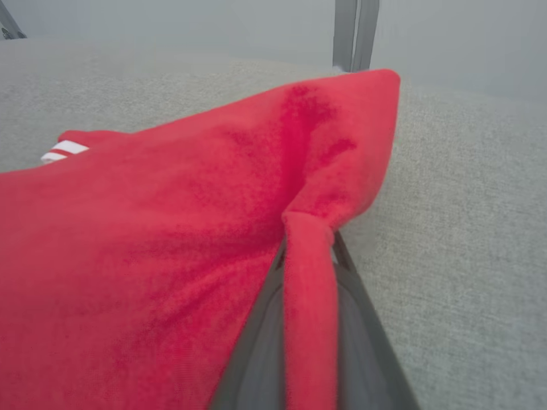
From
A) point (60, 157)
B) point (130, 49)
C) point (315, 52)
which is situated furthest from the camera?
point (315, 52)

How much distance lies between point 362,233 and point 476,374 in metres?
0.073

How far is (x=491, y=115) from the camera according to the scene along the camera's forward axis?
0.208 metres

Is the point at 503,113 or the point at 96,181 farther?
the point at 503,113

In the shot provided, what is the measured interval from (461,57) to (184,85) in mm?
467

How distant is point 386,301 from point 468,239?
0.058 meters

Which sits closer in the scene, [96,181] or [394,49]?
[96,181]

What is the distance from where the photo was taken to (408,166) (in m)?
0.171

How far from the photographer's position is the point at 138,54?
322 millimetres

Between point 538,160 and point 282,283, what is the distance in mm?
204

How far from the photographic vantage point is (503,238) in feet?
0.437

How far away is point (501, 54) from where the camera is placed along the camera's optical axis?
0.418 m

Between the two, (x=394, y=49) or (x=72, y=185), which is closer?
(x=72, y=185)

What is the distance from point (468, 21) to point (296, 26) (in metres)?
0.296

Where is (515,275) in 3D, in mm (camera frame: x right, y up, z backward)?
(114, -33, -121)

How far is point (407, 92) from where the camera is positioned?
23.6cm

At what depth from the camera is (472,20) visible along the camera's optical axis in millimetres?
405

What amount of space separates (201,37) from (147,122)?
51.9 centimetres

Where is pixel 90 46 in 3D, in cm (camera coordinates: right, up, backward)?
(-21.9, 19.0, -35.2)

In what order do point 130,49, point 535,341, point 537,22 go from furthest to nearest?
point 537,22 > point 130,49 > point 535,341

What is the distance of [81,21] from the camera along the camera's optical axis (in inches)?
29.15

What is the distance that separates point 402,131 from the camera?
196 mm

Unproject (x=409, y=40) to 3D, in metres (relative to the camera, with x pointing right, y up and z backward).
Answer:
(0.237, 0.288, -0.465)
